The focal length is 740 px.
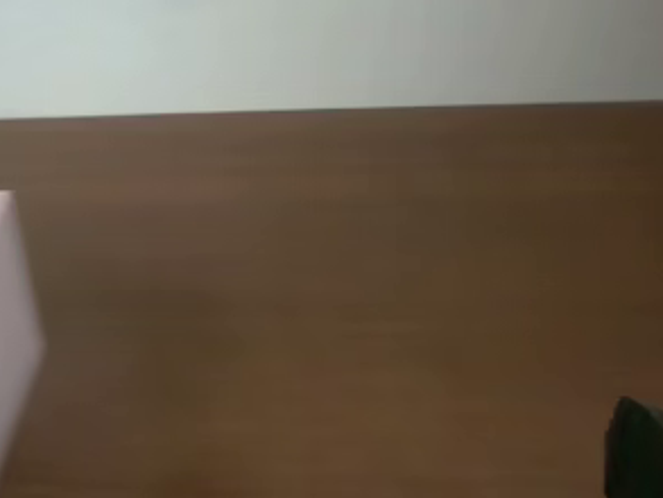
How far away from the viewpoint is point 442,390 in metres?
0.358

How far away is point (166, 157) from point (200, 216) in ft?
0.305

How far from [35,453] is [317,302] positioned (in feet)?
0.549

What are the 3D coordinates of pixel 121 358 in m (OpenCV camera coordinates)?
(-0.106, 0.055, 0.362)

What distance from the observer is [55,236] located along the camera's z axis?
0.450m

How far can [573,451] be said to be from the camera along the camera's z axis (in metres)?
0.333

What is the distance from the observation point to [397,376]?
364 mm

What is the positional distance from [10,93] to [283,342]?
37.6cm

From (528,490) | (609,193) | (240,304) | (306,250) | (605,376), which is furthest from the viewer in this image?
(609,193)

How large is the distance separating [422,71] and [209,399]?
0.375 m

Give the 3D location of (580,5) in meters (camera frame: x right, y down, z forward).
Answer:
(0.190, -0.191, 0.603)

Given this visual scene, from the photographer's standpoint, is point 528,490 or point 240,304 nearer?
point 528,490

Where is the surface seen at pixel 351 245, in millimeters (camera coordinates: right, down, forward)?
(10, -3, 457)

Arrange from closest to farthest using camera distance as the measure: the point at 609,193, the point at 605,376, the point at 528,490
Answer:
the point at 528,490 → the point at 605,376 → the point at 609,193

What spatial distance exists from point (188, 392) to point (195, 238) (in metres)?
0.133

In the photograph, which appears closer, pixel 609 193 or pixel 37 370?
pixel 37 370

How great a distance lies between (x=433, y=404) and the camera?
0.350 metres

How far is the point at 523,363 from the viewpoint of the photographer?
37.8cm

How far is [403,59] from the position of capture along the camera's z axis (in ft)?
2.012

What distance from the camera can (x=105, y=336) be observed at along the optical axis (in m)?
0.374

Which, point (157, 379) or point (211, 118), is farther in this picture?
point (211, 118)

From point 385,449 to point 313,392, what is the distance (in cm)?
4.3

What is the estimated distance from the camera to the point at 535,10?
23.63 inches
